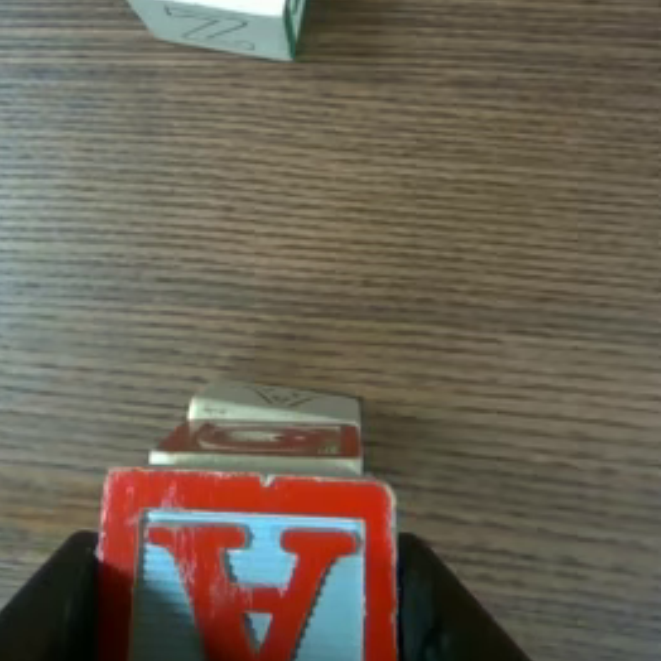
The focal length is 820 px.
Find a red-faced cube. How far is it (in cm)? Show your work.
Pixel: (245, 556)
Edge pixels: (99, 599), (394, 599)
Size in pixels = 394 - 99 = 295 px
Actual size ~ 3.0 cm
Depth = focal length * actual size / size in pixels = 820 * 3.0 / 295 = 8.3 cm
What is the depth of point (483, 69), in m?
0.169
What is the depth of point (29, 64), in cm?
18.1
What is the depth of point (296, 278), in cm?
17.3
